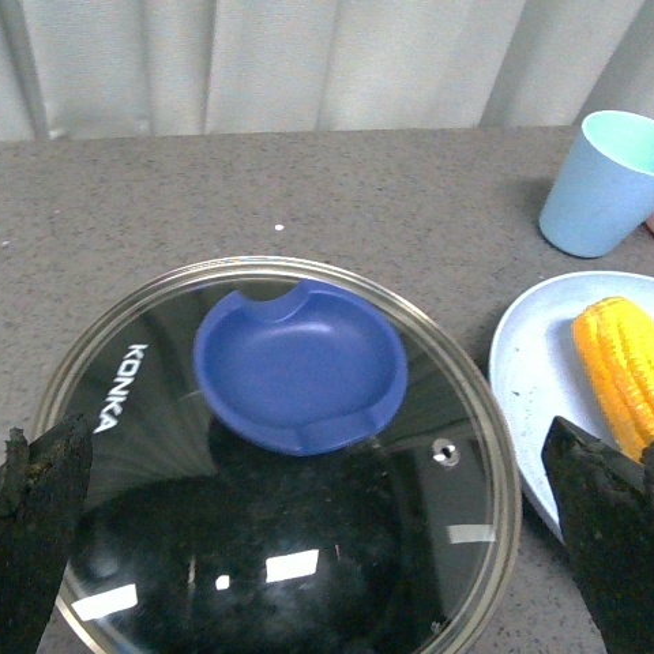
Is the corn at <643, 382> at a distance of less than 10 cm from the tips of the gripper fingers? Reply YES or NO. NO
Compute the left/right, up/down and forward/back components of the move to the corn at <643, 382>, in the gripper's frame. 18.6 cm to the right; 9.3 cm down; 14.9 cm forward
